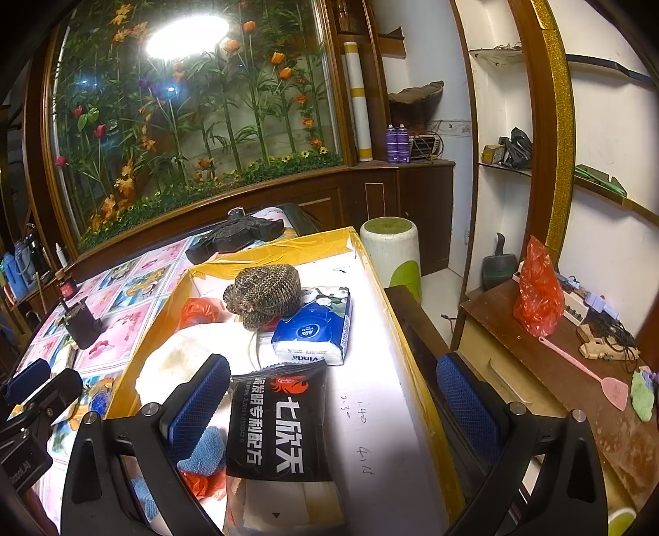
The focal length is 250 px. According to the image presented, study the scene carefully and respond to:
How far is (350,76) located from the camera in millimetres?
1099

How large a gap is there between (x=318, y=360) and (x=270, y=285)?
2.59 inches

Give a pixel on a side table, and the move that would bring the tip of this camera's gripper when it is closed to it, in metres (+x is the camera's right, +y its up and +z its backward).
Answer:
(536,371), offset (0.586, -0.220, -0.400)

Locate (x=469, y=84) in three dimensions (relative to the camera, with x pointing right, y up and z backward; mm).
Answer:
(537, 784, -661)

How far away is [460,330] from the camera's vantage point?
0.856 m

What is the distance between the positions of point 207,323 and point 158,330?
69 millimetres

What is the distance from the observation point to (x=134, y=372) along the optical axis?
0.166 meters

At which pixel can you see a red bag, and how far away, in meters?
(538, 289), 0.607 meters

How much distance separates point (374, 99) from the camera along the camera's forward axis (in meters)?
1.155

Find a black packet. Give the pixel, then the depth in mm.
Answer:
(280, 429), 112 mm

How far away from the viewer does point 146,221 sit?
1.064 metres

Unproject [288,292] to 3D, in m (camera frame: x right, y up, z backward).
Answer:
(-0.035, -0.007, -0.195)

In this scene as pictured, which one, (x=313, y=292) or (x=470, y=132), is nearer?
(x=313, y=292)

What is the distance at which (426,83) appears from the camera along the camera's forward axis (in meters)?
1.128

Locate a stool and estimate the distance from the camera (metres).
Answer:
(391, 252), 1.064 metres

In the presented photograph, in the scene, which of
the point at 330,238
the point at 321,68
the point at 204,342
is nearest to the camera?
the point at 204,342

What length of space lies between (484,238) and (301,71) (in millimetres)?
1271

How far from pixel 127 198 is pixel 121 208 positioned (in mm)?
66

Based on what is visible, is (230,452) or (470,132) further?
(470,132)

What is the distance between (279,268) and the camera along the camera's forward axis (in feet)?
0.647

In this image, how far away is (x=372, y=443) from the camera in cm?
13.0
